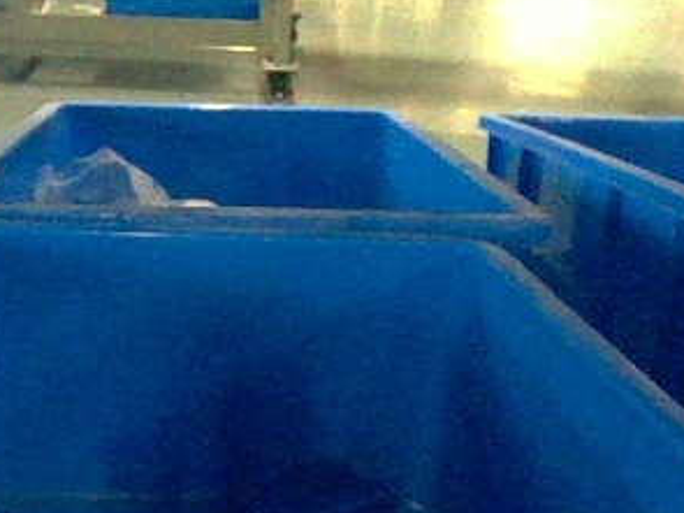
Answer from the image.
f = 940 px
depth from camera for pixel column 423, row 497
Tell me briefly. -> Maybe 20.0 inches.
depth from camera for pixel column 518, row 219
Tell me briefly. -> Maybe 20.7 inches.
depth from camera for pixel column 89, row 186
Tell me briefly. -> Maybe 27.8 inches.
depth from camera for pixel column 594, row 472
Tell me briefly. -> Maybe 12.9 inches.
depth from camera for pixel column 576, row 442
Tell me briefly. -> Maybe 13.6 inches.
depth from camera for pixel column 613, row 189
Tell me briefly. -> Maybe 26.7 inches.
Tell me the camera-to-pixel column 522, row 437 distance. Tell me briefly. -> I'd estimate 15.6 inches.
